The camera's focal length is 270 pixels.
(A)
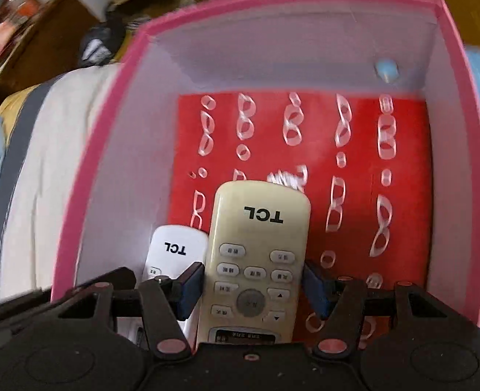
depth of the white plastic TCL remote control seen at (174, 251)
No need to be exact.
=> about 0.20m
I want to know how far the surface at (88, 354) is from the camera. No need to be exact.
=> about 0.05m
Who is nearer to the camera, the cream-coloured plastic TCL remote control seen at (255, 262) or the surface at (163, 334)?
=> the surface at (163, 334)
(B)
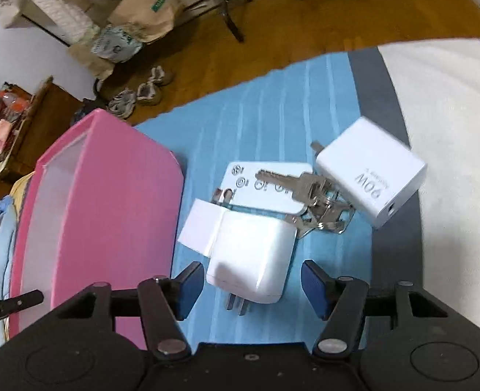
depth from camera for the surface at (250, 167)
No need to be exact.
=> about 0.23m
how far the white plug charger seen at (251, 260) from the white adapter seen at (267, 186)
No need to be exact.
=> about 0.06m
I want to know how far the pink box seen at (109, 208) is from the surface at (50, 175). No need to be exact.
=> about 0.21m
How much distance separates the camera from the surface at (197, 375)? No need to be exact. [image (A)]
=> about 0.05m
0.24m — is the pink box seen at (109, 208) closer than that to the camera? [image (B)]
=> yep
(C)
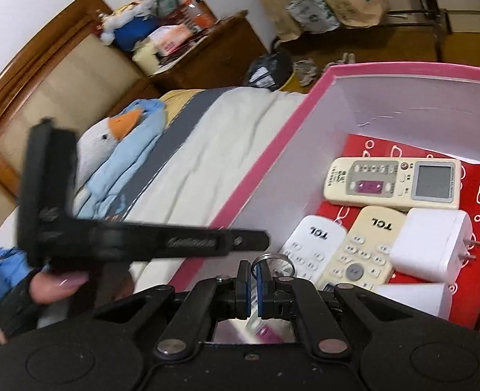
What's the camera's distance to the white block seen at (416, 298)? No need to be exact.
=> about 0.14m
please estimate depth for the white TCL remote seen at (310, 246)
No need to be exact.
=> about 0.25m
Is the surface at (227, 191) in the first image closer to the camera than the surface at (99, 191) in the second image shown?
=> yep
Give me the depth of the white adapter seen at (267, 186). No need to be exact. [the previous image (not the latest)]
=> about 0.21m
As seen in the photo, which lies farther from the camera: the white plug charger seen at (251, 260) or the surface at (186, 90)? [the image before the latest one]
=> the surface at (186, 90)
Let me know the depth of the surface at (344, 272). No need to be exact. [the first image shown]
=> about 0.15m
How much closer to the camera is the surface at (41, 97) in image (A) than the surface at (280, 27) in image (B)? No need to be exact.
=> 0.54m
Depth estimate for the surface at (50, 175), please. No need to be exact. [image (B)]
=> about 0.31m
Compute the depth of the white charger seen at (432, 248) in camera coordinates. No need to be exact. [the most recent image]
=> about 0.15m
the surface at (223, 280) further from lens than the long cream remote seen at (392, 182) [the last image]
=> nope
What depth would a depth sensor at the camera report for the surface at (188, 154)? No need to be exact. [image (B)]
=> about 0.28m
